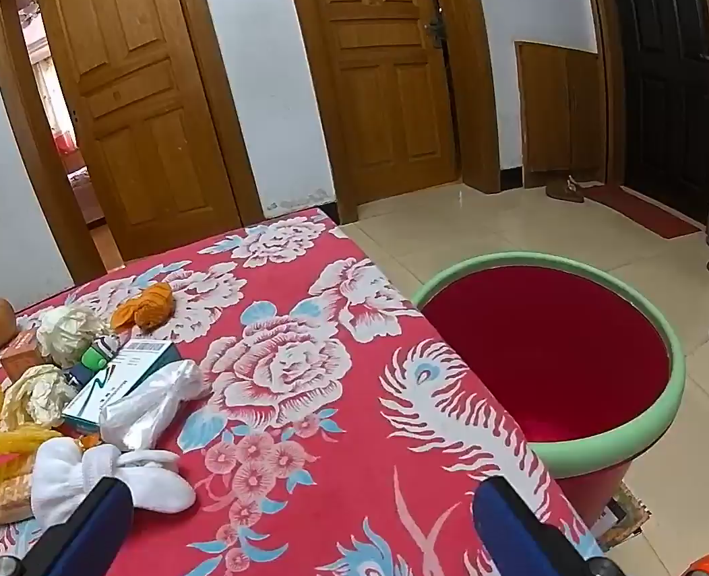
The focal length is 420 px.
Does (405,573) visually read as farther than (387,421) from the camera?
No

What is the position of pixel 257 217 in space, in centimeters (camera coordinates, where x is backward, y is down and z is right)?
(-190.0, -34.1, -44.4)

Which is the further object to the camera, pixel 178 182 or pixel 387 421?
pixel 178 182

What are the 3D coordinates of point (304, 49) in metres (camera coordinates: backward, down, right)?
(-1.628, -1.081, -0.183)

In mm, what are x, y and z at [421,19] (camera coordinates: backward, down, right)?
(-1930, -1502, 413)

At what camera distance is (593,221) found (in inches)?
72.19

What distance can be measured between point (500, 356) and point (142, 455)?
0.375 metres

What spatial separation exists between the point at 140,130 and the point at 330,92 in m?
0.958

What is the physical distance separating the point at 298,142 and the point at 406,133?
698mm

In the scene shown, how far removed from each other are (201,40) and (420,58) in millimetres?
1161

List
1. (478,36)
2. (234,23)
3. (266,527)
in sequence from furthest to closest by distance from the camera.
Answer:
(478,36), (234,23), (266,527)

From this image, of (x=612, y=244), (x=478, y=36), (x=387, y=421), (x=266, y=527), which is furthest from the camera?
(x=478, y=36)

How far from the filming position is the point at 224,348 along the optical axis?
0.295 meters

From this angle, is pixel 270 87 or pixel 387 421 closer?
pixel 387 421

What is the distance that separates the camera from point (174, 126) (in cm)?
180.8

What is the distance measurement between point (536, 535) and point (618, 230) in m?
2.112

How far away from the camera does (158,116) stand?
5.827 ft

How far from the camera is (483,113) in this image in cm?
206.6

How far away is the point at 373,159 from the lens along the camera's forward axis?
2199 millimetres

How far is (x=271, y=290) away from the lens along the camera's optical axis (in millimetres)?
368

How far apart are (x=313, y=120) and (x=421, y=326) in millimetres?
1714

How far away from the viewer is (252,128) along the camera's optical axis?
170.9 centimetres

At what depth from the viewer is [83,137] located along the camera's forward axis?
5.856 feet
